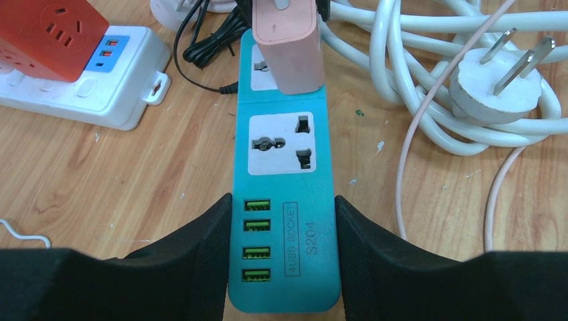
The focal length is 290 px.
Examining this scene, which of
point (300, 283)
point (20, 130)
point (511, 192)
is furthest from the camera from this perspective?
point (20, 130)

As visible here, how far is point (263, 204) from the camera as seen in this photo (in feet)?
0.44

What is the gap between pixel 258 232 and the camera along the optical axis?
0.13 m

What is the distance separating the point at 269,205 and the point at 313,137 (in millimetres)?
40

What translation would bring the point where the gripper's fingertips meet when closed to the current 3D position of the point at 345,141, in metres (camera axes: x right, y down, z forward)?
(0.035, -0.032, 0.025)

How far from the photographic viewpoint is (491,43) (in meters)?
0.13

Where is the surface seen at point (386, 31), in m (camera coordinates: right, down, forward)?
(0.044, -0.060, 0.129)

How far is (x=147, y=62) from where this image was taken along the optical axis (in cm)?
21.9

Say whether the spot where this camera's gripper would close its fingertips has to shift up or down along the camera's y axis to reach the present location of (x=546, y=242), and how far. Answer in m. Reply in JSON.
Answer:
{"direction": "down", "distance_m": 0.018}

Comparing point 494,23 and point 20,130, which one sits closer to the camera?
point 494,23

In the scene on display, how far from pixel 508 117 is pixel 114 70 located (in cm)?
23.9

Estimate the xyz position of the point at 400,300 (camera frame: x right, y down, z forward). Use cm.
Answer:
(2.2, 2.7, 5.5)

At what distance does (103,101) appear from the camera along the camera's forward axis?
0.656 feet

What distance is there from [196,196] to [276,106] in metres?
0.08

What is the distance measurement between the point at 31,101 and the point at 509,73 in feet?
1.02

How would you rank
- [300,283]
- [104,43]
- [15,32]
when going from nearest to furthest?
1. [300,283]
2. [15,32]
3. [104,43]

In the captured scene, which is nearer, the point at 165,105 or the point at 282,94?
the point at 282,94

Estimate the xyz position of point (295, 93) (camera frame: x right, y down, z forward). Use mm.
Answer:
(3, -37, 153)

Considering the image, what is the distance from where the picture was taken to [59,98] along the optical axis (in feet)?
0.70

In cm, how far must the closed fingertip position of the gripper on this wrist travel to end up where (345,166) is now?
4.2

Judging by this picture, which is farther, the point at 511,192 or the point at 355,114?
the point at 355,114

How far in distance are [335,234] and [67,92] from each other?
0.730 feet

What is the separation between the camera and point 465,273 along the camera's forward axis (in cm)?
4.0

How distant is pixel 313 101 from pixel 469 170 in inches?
3.51

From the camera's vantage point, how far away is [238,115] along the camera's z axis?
154 mm

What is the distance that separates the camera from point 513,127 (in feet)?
0.43

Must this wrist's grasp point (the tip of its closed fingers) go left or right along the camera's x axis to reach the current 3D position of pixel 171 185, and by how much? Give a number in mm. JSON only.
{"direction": "left", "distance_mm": 79}
